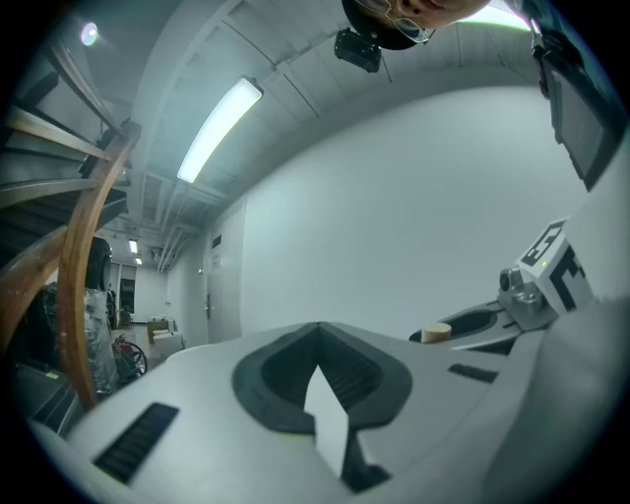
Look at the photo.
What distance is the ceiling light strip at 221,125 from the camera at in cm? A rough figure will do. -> 66
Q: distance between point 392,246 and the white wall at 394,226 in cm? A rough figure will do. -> 8
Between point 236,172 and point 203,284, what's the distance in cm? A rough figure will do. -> 129
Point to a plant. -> No plant in view
